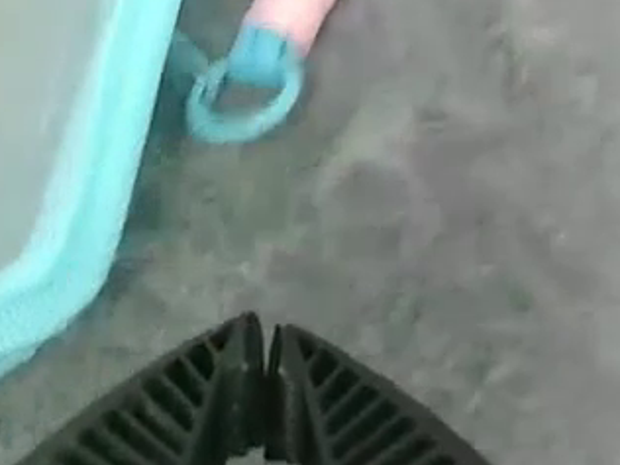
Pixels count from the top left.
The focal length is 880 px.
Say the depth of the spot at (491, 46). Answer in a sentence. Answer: In this image, the depth of the spot at (491, 46) is roughly 194 mm.
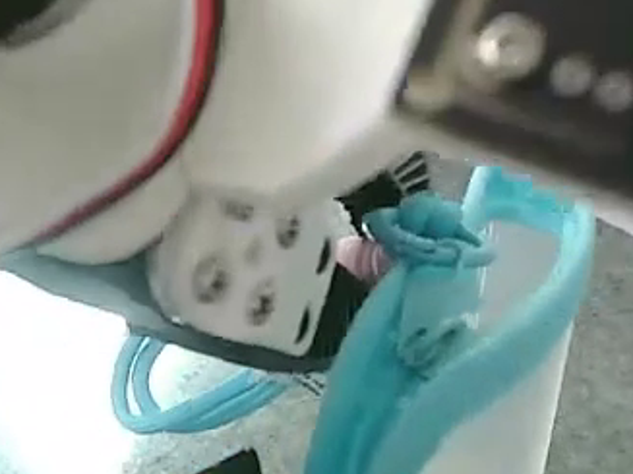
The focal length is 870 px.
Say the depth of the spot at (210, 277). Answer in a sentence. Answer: In this image, the depth of the spot at (210, 277) is roughly 102 mm.
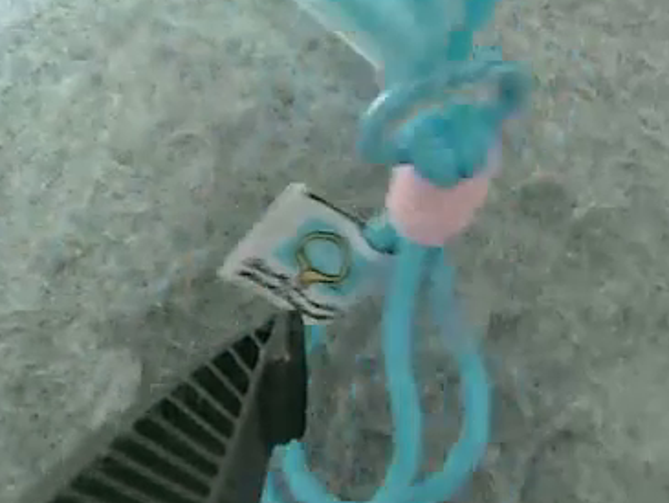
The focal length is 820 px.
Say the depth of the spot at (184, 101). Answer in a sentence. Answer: In this image, the depth of the spot at (184, 101) is roughly 286 mm.
